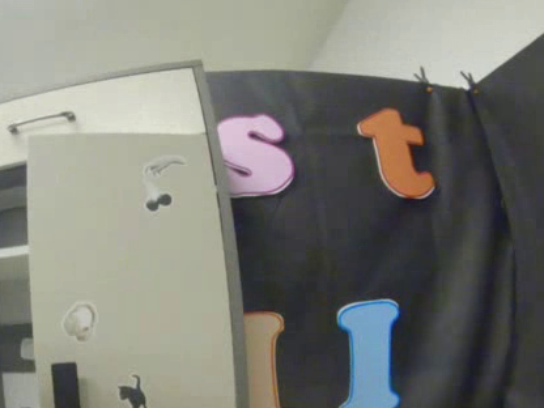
<question>Tell me the distance between the camera and the grey cabinet doors at 132,355. Give it in m. Round it. Digits only.</question>
<answer>0.46</answer>
<question>Judging by depth only, is pixel 294,63 nearer to the viewer than pixel 190,11?</question>
<answer>no</answer>
<question>Who's farther from the camera here, pixel 455,260 or pixel 412,77?</question>
<answer>pixel 412,77</answer>
